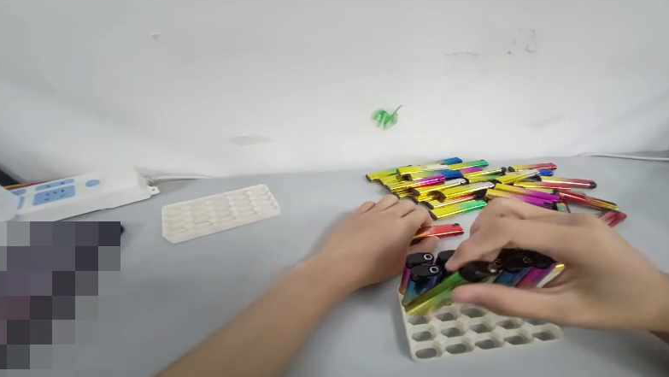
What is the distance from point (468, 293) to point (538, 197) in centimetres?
27.6

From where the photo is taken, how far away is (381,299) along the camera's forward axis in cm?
23.0

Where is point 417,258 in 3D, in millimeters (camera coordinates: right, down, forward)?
(59, 65, 180)

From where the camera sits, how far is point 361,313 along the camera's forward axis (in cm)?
22.4

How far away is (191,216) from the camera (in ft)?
1.159

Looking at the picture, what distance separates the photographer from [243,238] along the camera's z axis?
1.054ft

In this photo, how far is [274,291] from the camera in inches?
8.29

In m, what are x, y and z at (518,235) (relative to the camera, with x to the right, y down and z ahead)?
(0.089, 0.030, 0.116)

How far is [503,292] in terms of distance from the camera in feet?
0.391

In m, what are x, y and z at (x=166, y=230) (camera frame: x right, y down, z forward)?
(-0.174, 0.061, 0.335)

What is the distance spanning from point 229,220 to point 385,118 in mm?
267

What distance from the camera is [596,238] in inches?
4.06

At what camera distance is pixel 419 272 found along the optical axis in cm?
17.0

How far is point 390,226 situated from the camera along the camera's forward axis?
0.234m
